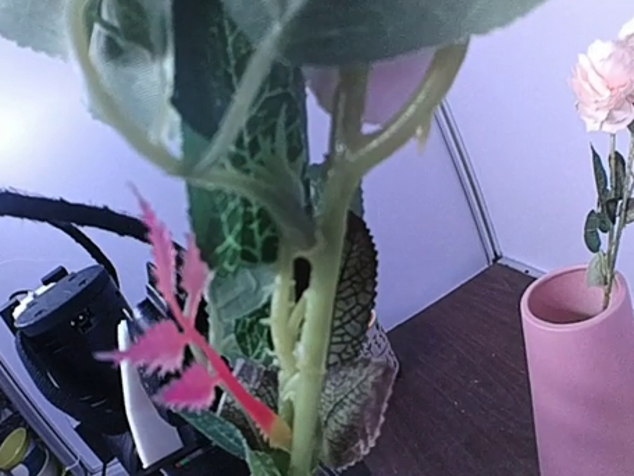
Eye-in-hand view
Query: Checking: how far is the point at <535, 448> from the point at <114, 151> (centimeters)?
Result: 79.6cm
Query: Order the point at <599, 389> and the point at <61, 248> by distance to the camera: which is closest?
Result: The point at <599, 389>
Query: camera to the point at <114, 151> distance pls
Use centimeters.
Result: 76.4cm
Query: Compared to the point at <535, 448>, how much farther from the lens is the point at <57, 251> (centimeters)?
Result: 26.7cm
